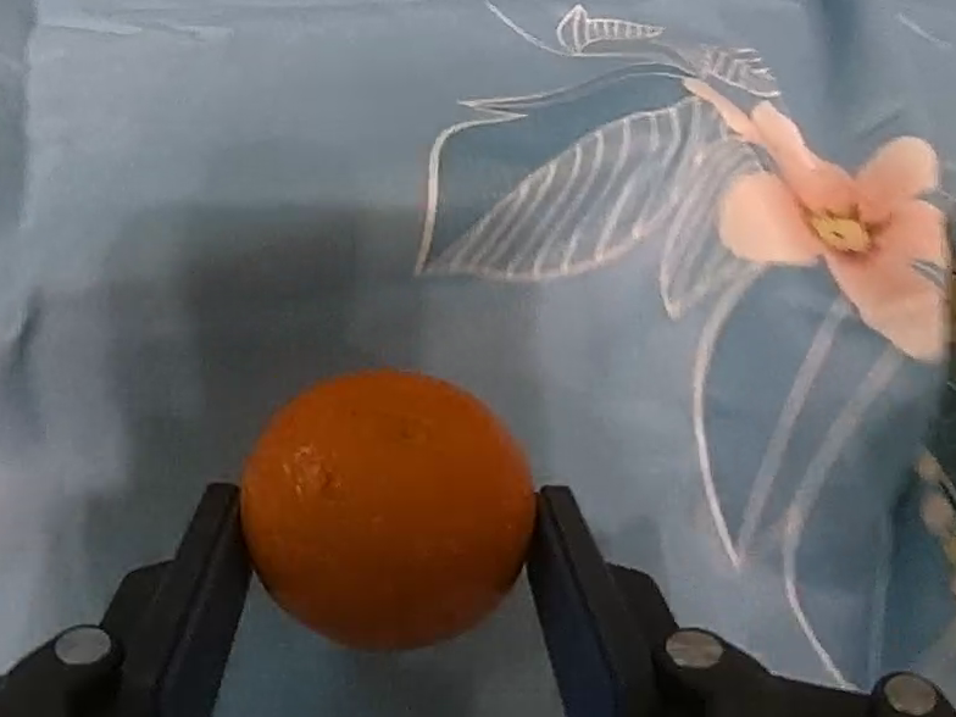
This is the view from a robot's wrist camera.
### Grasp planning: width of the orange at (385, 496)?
4.3 centimetres

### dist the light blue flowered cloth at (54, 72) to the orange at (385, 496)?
16.0 centimetres

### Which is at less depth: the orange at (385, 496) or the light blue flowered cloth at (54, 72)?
The orange

